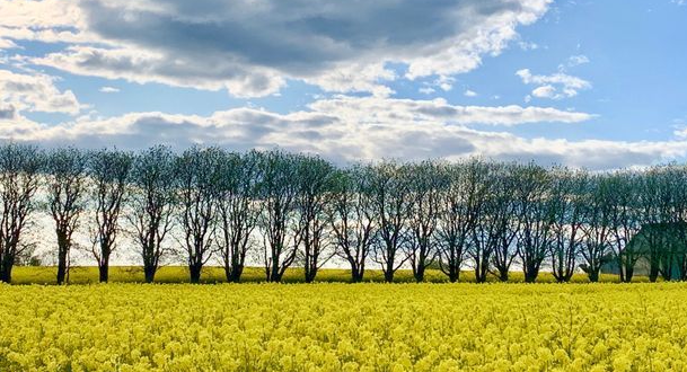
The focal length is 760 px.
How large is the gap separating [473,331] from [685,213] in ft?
229

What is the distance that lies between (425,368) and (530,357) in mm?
1443

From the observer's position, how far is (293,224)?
66.9 m

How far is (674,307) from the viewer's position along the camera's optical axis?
1969cm

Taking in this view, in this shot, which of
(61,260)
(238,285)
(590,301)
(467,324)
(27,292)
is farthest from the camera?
(61,260)

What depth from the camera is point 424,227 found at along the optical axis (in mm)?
70462

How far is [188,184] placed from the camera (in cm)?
6538

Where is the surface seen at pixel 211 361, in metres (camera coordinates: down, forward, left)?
(2.50, 10.92, 1.88)

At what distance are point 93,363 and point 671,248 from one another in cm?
7481

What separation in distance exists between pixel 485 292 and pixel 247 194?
36582 mm

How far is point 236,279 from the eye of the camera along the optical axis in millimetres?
64357

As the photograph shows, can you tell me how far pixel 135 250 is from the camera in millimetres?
63964

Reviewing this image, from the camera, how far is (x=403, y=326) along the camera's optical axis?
47.9ft

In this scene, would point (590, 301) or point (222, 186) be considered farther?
point (222, 186)

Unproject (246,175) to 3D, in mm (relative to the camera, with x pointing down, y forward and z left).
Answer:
(-938, 66852, 8493)

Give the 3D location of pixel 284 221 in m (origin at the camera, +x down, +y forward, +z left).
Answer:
(3.11, 66.69, 5.12)

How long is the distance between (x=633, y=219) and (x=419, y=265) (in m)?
22.9

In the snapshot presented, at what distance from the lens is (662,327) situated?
54.1ft

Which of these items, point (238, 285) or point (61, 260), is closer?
point (238, 285)

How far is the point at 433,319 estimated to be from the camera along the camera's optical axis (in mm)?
15784

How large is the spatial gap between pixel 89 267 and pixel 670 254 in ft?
189

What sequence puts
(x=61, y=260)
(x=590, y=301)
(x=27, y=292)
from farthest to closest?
(x=61, y=260) → (x=27, y=292) → (x=590, y=301)

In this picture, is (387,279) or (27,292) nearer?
(27,292)
